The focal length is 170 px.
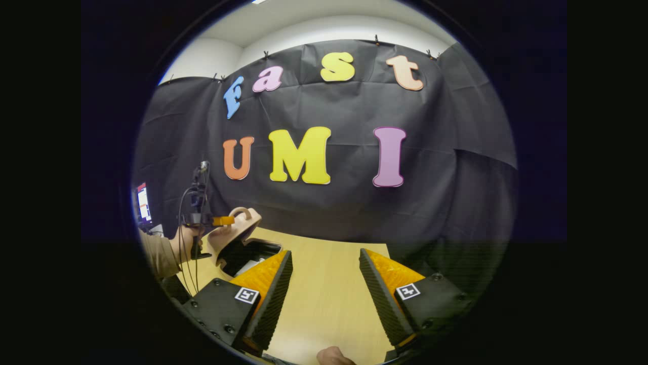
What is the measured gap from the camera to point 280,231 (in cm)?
100.9

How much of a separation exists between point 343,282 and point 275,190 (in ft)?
2.16

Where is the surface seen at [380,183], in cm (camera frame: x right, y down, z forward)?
(28.8, -8.0, 78.3)

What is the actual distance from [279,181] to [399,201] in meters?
0.66

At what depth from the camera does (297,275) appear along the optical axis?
65.9 centimetres

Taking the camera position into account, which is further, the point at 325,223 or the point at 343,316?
the point at 325,223

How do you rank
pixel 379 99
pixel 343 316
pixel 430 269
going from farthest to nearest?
pixel 430 269
pixel 379 99
pixel 343 316

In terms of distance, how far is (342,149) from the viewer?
78.4 centimetres

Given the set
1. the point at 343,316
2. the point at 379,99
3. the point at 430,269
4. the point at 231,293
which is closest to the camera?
the point at 231,293

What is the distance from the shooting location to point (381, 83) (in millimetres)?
631

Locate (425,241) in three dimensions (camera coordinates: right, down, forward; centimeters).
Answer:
(62.4, 29.5, 83.8)

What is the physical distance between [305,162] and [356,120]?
0.36 metres

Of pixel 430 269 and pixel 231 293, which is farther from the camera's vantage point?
pixel 430 269

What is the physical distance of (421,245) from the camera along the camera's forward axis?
85.2 centimetres

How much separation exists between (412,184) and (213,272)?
3.505 feet

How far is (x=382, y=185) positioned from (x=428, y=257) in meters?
0.65

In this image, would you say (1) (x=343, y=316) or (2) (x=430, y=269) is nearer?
(1) (x=343, y=316)

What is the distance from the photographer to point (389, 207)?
0.82 m

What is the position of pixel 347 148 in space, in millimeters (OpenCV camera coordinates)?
(123, -276, 777)

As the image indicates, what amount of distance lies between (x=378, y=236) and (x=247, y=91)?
130.8 cm

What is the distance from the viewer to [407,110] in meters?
0.65

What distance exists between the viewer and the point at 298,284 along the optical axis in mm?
602

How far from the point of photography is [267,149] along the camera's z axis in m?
0.89
